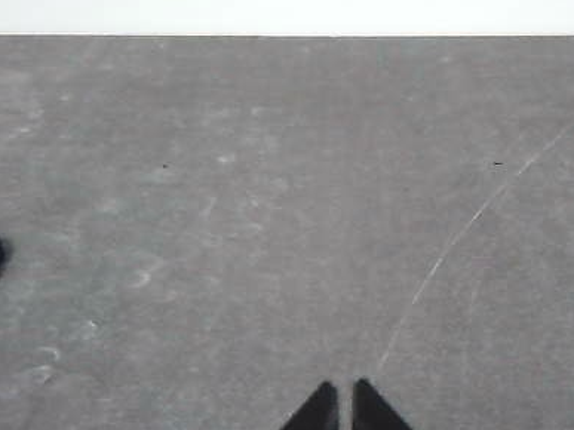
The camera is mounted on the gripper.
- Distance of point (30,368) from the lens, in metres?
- 0.294 metres, roughly.
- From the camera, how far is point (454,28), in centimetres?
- Approximately 68.4 centimetres.
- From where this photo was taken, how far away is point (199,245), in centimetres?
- Around 37.1 centimetres.
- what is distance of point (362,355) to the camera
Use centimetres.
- Around 29.2 centimetres.
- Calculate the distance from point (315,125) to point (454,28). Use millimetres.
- 264 millimetres
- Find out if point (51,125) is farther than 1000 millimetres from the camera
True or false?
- False.
